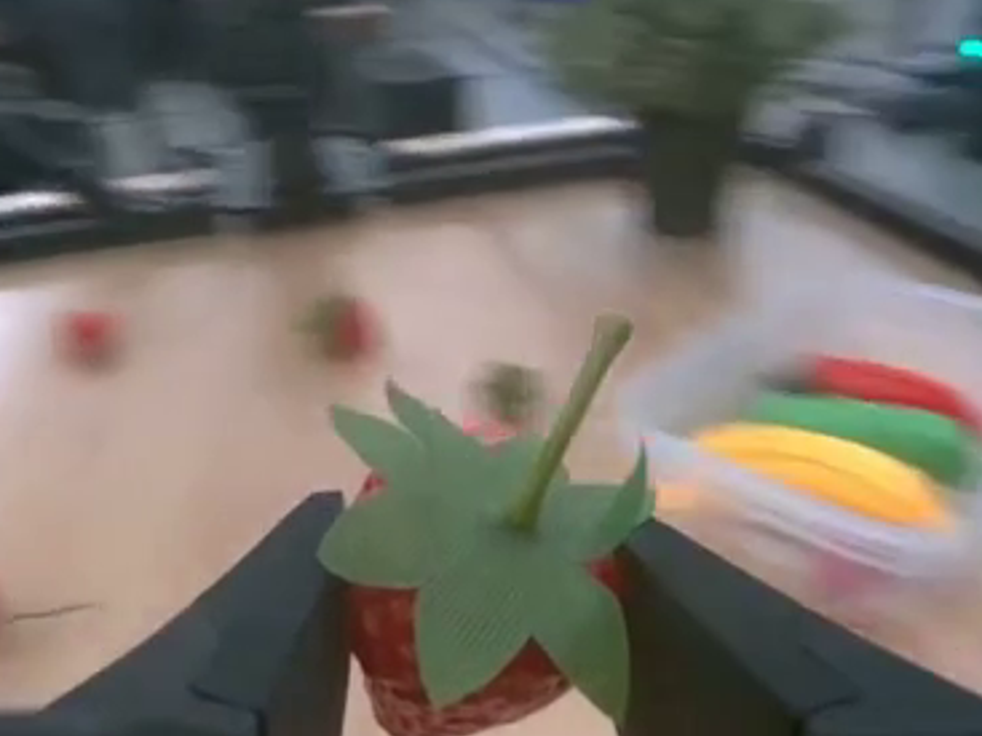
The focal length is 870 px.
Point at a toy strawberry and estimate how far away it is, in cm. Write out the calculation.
Position in the image: (472, 541)
Endpoints: (321, 555), (648, 514)
Span in the image = √((648 - 321)² + (555 - 514)²) = 330 px
True span ≈ 3.5 cm
Depth = focal length · true span / span in the image = 870 · 3.5 / 330 = 9.2 cm
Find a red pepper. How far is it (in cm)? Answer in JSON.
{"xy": [876, 381], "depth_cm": 35.4}
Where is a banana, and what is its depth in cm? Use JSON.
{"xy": [822, 467], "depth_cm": 30.0}
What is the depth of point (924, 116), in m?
3.473
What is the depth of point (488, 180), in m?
0.705
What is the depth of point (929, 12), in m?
3.350
